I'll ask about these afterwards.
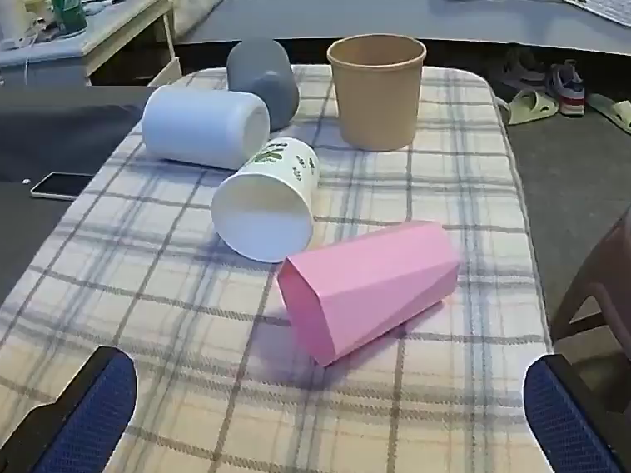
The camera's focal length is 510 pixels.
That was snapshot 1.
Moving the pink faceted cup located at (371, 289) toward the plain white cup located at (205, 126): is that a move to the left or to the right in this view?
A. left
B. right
A.
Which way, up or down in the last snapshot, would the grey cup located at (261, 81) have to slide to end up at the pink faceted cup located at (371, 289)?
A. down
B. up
A.
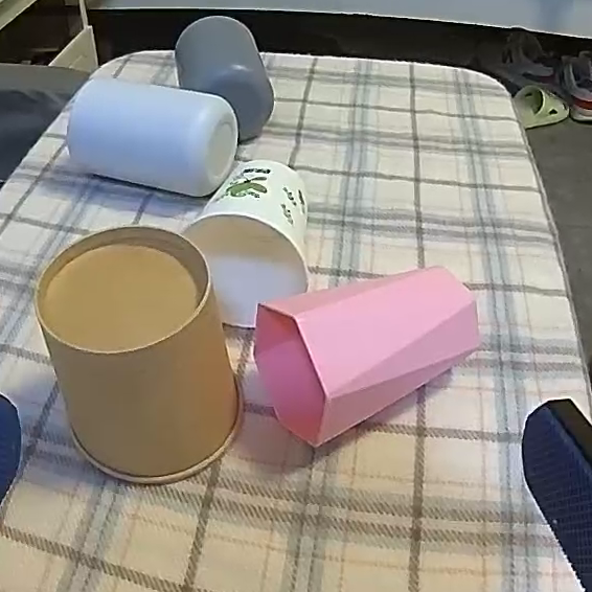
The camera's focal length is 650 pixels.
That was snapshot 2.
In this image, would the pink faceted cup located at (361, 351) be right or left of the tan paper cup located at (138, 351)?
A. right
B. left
A.
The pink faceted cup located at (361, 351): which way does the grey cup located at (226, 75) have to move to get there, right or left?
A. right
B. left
A.
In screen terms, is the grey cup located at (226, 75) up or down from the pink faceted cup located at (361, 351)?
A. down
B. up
B.
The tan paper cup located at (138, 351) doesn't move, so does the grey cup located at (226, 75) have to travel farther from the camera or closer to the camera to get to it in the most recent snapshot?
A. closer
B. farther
A.
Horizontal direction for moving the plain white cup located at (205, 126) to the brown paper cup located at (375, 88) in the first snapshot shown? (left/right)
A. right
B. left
A.
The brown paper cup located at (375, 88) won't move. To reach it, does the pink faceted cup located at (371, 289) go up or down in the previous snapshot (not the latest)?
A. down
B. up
B.
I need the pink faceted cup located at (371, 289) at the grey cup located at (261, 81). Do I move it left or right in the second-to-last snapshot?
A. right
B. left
B.
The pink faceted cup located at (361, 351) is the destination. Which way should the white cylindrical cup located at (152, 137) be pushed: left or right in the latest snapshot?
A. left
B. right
B.
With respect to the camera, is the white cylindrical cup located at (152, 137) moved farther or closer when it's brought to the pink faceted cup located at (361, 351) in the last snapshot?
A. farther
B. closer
B.
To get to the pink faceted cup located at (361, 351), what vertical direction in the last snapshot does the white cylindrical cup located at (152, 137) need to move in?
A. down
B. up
A.
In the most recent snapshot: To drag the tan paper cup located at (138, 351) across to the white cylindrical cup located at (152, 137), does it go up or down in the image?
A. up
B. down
A.
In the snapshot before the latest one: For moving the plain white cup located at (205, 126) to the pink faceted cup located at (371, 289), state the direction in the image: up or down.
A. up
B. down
B.
